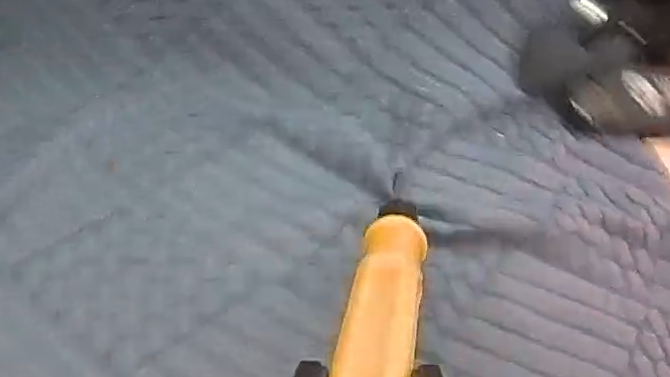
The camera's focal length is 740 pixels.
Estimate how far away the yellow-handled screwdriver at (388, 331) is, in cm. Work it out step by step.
True size ≈ 1.6 cm
Endpoints: (339, 324), (417, 336)
Size in the image = √((417 − 339)² + (336 − 324)²) = 79 px
Distance from the camera = focal length × true size ÷ size in the image = 740 × 1.6 ÷ 79 = 15.0 cm
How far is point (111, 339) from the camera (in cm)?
22.0
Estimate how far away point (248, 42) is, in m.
0.322
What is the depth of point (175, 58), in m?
0.314
